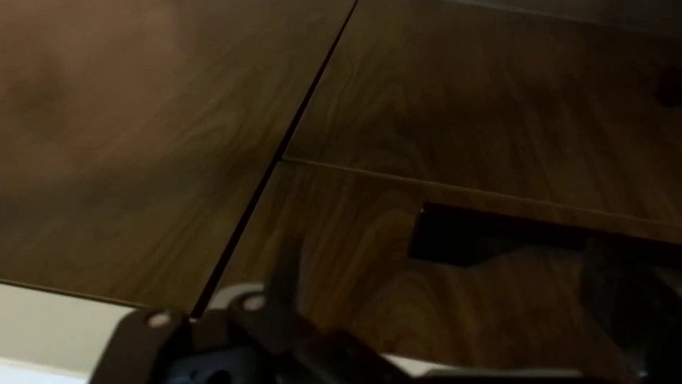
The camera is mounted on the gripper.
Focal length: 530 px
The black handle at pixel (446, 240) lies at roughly 296 mm from the camera.
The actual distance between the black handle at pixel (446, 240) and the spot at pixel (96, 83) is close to 349 mm.
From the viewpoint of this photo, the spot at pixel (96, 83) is 470 mm away.
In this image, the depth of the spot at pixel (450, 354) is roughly 241 mm.
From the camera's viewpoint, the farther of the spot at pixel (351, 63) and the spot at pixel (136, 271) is the spot at pixel (351, 63).
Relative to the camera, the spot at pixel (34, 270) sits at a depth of 262 mm.
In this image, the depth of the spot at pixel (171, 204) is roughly 321 mm.
